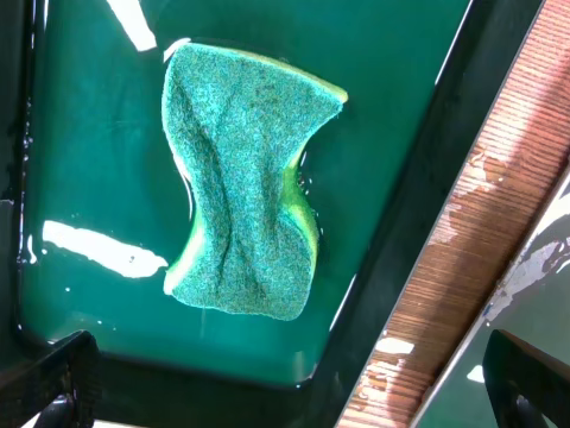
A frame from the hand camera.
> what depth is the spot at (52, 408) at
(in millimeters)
I'd say 82 mm.
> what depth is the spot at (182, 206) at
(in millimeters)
I'd say 194 mm.
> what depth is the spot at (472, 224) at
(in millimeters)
I'd say 207 mm.
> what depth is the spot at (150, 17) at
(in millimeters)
I'd say 161 mm.
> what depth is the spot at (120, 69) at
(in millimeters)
I'd say 168 mm.
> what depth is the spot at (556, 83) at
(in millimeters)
I'd say 180 mm.
